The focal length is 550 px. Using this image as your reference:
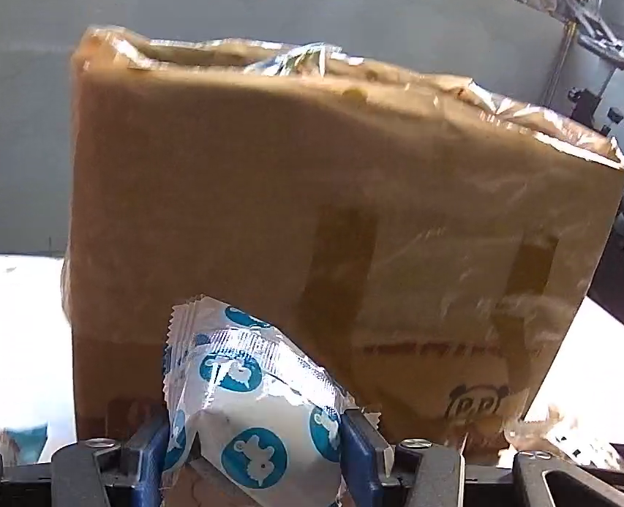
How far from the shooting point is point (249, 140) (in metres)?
0.214

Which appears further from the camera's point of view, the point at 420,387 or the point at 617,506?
the point at 420,387

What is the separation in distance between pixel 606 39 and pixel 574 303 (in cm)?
156.6

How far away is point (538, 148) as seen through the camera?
248 mm

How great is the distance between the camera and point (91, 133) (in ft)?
0.654

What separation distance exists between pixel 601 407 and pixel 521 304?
238mm

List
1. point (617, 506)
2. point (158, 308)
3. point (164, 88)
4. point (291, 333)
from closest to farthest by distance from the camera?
point (617, 506) → point (164, 88) → point (158, 308) → point (291, 333)

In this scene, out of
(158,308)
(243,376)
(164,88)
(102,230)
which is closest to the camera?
(243,376)

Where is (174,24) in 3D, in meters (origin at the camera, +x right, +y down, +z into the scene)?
(-0.346, -0.606, 1.315)

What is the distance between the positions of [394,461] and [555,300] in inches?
9.01

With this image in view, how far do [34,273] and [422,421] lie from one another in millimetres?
353

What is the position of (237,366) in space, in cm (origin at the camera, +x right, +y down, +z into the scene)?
(-1.9, 3.0, 14.1)

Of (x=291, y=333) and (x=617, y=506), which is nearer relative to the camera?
(x=617, y=506)

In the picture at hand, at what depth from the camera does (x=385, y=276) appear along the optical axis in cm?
25.8

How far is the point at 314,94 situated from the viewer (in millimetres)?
213

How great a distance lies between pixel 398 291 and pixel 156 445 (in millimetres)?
173

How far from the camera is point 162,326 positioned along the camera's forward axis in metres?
0.244

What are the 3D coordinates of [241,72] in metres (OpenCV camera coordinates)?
(-0.027, -0.072, 0.207)

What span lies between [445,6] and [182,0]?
2.755 ft

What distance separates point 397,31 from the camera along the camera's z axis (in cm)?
158.7

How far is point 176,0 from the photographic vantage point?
1.285 meters

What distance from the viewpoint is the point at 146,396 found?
26.0cm

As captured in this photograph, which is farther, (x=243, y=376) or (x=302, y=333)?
(x=302, y=333)
